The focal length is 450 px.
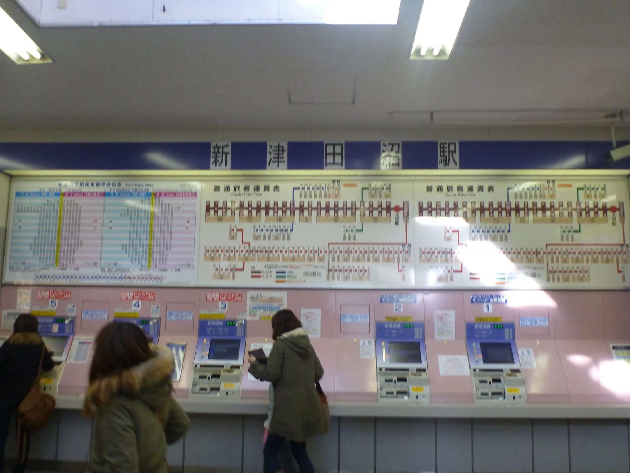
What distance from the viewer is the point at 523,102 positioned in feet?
11.2

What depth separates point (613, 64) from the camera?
287cm

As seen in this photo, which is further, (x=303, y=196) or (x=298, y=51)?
(x=303, y=196)

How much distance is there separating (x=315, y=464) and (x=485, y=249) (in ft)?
7.34

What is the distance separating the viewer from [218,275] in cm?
390

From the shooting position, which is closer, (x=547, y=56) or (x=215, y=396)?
(x=547, y=56)

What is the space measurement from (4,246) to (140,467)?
334 centimetres

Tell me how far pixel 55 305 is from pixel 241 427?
195 cm

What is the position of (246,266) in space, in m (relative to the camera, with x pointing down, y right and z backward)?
(0.26, -0.59, -3.90)

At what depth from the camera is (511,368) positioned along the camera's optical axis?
3582 mm

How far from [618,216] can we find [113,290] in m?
4.40

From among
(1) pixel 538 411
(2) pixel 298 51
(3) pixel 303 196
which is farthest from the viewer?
(3) pixel 303 196

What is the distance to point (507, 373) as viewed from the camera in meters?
3.55

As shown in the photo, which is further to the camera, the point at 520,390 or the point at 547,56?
the point at 520,390

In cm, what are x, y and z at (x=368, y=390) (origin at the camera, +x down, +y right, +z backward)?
(121, 42, -352)

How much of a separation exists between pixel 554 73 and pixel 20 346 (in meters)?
4.20

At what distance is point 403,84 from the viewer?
314 cm

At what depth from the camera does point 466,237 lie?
3869 millimetres

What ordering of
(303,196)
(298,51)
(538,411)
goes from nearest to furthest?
(298,51)
(538,411)
(303,196)

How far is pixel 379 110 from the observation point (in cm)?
354

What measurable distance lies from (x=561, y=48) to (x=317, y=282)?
94.4 inches

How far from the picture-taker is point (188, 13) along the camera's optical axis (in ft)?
8.05

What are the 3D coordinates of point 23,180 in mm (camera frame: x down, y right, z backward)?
(-516, -2669, -4109)
